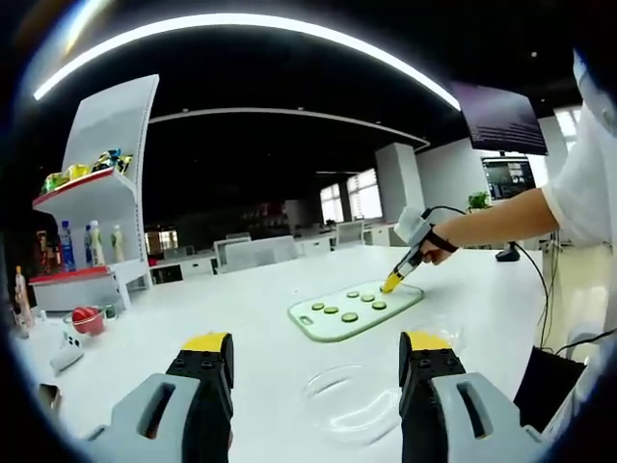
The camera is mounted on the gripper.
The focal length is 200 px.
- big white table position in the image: (x=241, y=309)
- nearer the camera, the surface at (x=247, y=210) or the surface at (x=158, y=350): surface at (x=158, y=350)
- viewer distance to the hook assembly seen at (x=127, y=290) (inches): no hook assembly in view
